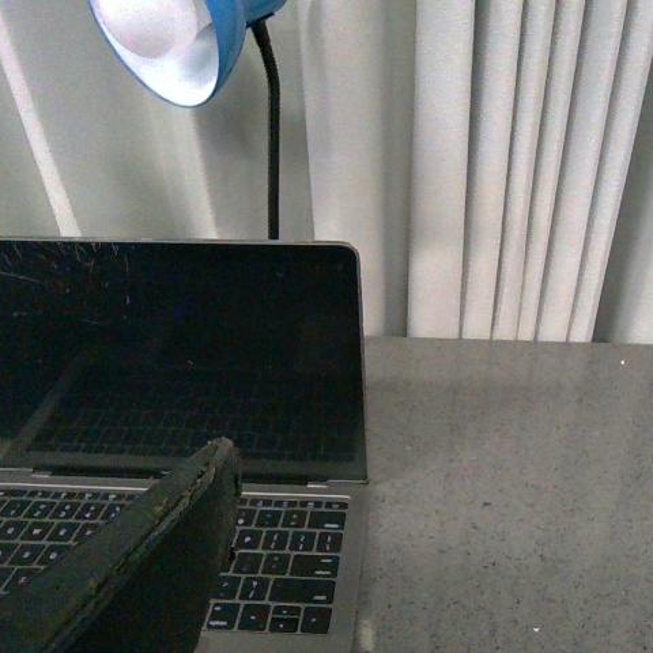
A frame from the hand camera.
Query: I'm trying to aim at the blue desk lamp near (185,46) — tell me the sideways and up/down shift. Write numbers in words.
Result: Six inches left, two inches up
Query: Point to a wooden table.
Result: Not in this picture
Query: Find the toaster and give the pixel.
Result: Can't see any toaster
